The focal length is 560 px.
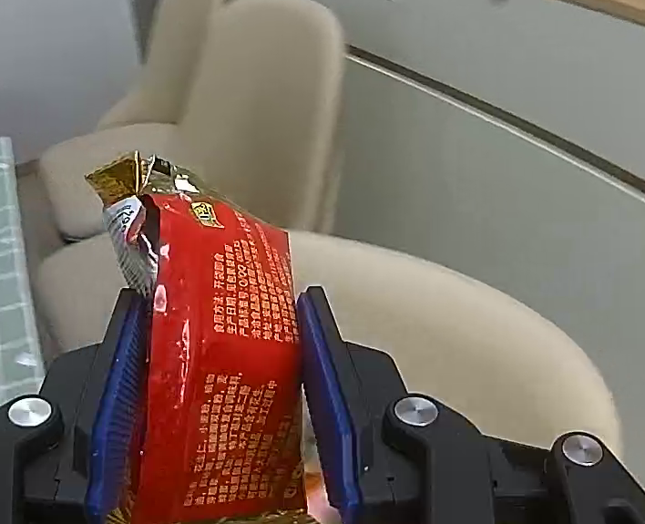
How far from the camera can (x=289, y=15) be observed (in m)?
0.83

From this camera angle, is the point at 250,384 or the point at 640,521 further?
the point at 250,384

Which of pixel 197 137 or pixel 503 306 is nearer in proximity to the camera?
pixel 503 306

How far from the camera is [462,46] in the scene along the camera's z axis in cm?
75.5

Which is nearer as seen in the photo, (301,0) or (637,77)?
(637,77)

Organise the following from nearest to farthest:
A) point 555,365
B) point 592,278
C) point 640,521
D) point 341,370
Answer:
point 640,521, point 341,370, point 555,365, point 592,278

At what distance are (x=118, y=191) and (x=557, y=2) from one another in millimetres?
646

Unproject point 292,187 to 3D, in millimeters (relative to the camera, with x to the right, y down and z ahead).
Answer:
(-45, -114, 855)

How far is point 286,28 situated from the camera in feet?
2.72

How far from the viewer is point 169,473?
0.322 ft

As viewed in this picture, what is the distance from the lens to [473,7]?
704 millimetres

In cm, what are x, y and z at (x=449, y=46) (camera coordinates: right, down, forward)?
(19.7, -30.8, 77.6)

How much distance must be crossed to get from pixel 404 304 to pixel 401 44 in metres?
0.65

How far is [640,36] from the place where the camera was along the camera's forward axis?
1.702 ft

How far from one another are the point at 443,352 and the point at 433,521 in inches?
10.23

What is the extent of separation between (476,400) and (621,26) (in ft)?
1.55

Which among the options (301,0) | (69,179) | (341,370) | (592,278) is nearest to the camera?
(341,370)

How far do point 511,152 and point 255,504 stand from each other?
29.11 inches

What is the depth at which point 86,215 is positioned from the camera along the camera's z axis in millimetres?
1152

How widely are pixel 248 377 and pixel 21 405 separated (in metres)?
0.04

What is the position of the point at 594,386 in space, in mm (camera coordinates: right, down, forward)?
(154, 74, 287)

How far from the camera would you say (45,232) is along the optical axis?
67.39 inches

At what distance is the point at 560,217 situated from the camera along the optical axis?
72.9cm
